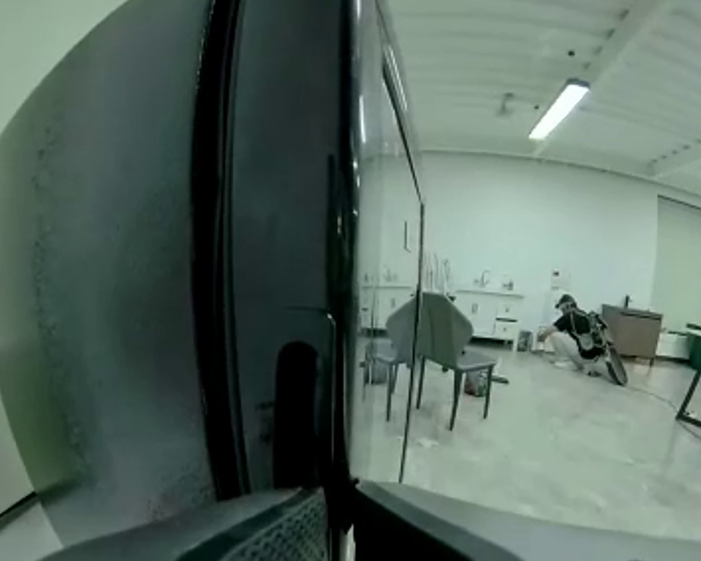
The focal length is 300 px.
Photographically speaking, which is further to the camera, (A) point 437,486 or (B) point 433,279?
(B) point 433,279

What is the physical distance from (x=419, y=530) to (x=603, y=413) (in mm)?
2948

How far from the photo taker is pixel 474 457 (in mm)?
1393

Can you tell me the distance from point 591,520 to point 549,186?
4.066 metres

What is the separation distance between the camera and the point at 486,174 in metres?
3.951

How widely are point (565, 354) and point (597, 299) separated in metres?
1.110

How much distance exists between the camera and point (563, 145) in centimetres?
353.0

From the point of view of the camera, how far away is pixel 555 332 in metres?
3.330

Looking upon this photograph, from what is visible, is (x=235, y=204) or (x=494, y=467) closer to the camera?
(x=235, y=204)

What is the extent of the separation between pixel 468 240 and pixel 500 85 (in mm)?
1933

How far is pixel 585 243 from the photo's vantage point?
11.807ft

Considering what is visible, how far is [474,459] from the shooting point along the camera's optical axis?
137.3cm

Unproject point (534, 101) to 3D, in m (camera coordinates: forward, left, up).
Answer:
(2.820, -1.935, 1.985)

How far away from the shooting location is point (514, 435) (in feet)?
5.318

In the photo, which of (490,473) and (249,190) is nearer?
(249,190)

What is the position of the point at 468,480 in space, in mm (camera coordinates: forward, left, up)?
(1195, -597, -955)

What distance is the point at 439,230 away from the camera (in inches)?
161.21

